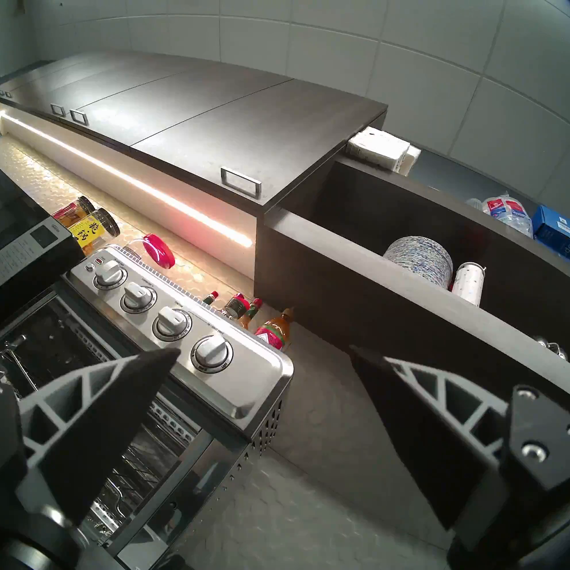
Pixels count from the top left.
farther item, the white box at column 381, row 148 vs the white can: white box
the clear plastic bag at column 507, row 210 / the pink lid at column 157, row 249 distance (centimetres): 107.5
